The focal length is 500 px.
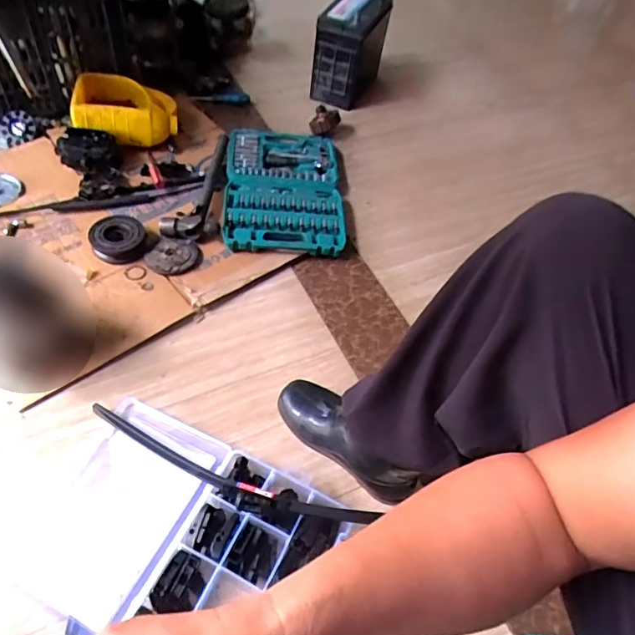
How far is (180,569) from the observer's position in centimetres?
61.3

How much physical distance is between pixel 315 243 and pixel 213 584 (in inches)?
25.79

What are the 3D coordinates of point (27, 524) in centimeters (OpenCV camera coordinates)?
(-41.4, 29.5, 67.1)

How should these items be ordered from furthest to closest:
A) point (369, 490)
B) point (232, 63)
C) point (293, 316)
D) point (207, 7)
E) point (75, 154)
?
point (232, 63)
point (207, 7)
point (75, 154)
point (293, 316)
point (369, 490)

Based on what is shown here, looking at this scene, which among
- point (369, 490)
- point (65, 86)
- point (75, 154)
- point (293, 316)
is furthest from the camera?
point (65, 86)

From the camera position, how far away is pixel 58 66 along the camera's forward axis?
1115 mm

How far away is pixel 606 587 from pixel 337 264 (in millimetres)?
744

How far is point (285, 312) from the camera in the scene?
943mm

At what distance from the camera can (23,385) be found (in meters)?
0.77

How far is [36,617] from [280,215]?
0.79 meters

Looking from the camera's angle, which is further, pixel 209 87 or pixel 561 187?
pixel 561 187

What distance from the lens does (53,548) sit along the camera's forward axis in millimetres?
648

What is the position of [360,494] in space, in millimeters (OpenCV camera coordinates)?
(65, 269, 747)

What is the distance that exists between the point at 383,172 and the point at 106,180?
25.60 inches

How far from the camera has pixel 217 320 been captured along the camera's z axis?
897 millimetres

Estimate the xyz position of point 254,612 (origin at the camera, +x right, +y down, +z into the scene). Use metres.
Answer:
(-0.031, 0.146, 0.237)

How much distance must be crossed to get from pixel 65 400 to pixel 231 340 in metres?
0.29

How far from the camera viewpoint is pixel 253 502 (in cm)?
63.5

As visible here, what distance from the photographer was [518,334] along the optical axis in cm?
40.1

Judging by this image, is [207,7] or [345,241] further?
[207,7]

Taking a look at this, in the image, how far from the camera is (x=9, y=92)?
1.10 meters

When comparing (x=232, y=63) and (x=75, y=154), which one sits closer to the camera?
(x=75, y=154)

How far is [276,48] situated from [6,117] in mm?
869
